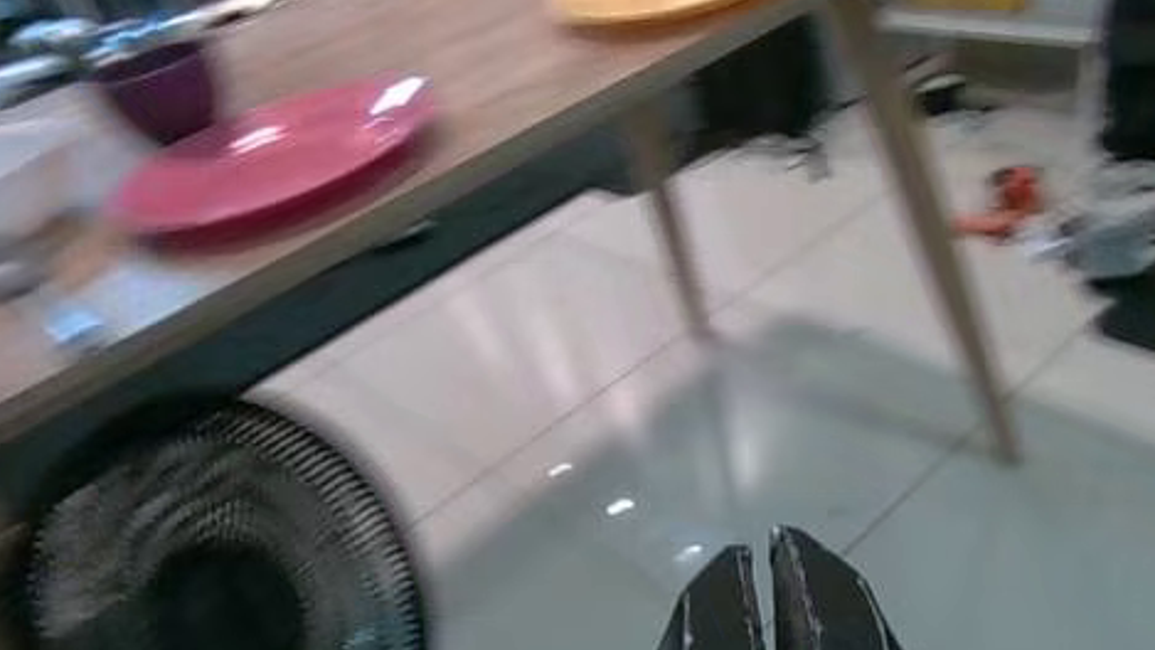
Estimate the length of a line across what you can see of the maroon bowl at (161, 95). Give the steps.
Actual span ≈ 6.1 cm
Opposite edges: (118, 110), (212, 79)
Span in the image = √((212 − 118)² + (110 − 79)²) = 99 px
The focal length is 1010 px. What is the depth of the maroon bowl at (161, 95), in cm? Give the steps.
Depth = focal length × actual span / span in the image = 1010 × 6.1 / 99 = 62.2 cm
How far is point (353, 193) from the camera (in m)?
0.550
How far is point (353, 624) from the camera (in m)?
0.675
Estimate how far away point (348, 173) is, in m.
0.540
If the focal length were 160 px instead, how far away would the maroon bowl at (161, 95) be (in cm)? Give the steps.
Depth = focal length × actual span / span in the image = 160 × 6.1 / 99 = 9.9 cm
